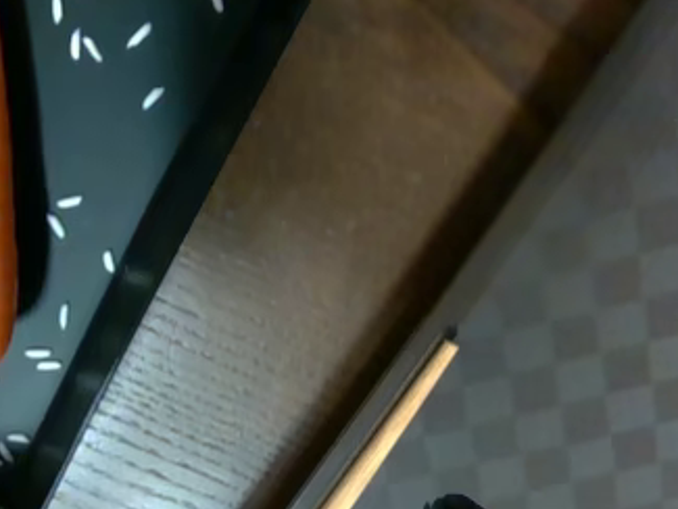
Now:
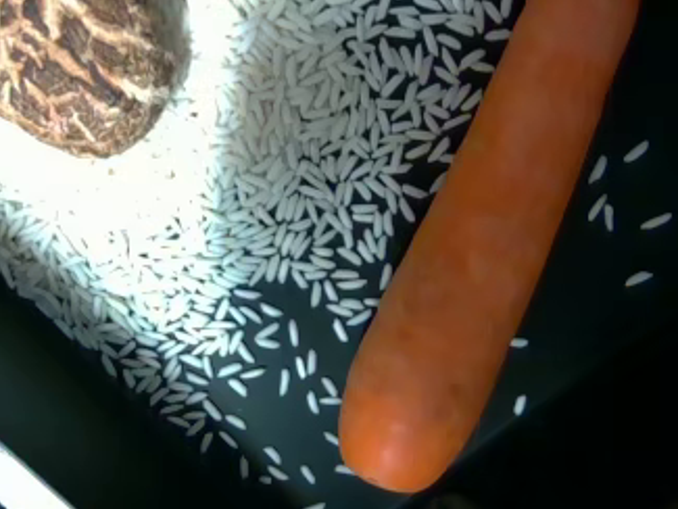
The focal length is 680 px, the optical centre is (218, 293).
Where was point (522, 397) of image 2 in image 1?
[107, 253]
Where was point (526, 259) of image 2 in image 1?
out of view
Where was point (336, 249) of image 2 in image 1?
out of view
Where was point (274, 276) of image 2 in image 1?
out of view
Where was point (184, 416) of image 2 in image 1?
out of view
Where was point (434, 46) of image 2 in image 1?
out of view
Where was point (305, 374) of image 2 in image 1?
out of view
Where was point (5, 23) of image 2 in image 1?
out of view
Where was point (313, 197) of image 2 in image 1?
out of view
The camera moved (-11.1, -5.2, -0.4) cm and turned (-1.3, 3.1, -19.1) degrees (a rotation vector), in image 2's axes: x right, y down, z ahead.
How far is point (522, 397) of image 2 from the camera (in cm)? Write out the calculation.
Match in image 1: (107, 253)
Lens distortion: small
Corrected for the turn = (107, 253) rotated by (1.3, -3.1, 19.1) degrees = (91, 197)
Parallax in x = 91 - 522 = -431 px
Pixels from centre = 91 - 218 = -127 px
Depth = (focal length * move right - pixels from centre * move ahead) / parallax = (680 * (-11.1) - (-127) * (-0.4)) / (-431) = (-7548 - 50.8) / (-431) = -7598.8 / (-431) = 17.6 cm
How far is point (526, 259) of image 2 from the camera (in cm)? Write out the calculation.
Match in image 1: out of view, so can't triangulate
Depth by eye ~ 14.0 cm
